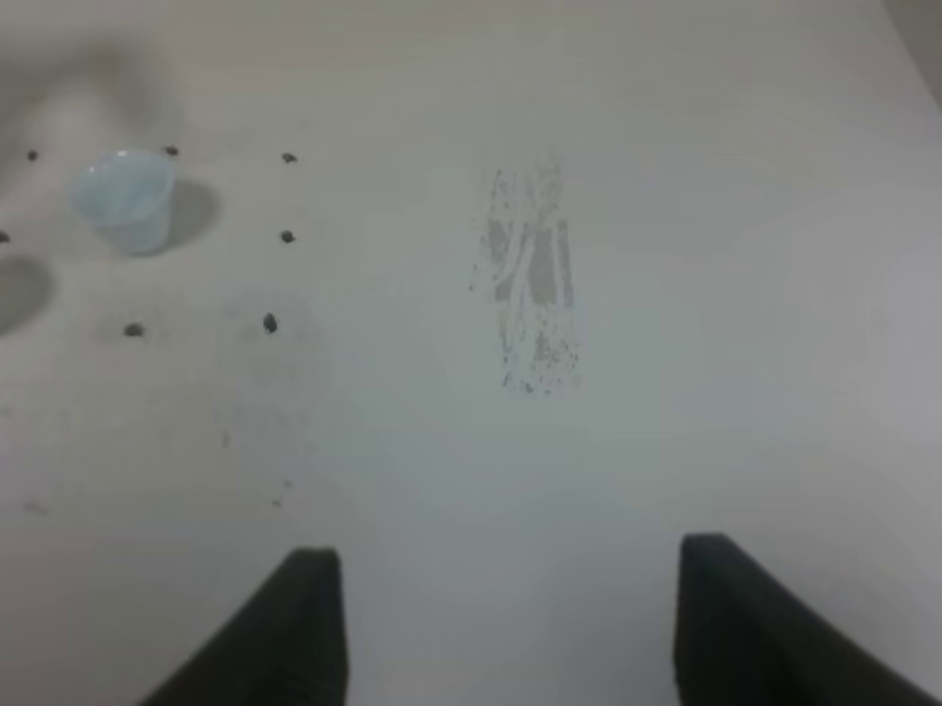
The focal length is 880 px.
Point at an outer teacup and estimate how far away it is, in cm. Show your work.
Location: (128, 199)
Endpoints: (123, 150), (123, 253)
Size in the image = 253 - 150 = 103 px
True size ≈ 5.7 cm
Depth = focal length × true size / size in the image = 880 × 5.7 / 103 = 48.7 cm
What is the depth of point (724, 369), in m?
0.446
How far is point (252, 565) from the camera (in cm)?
38.6
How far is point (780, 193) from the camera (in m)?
0.523
